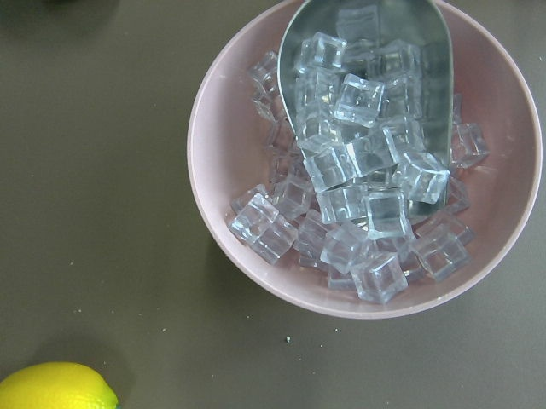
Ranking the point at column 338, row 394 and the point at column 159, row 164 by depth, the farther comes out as the point at column 159, row 164.
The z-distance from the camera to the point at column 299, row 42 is 9 inches.
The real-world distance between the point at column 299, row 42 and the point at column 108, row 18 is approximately 9 inches.
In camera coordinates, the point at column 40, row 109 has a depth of 14 inches.
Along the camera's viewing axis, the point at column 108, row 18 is 15 inches out.
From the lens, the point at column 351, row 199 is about 9 inches away.
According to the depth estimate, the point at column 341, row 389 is 12 inches from the camera.
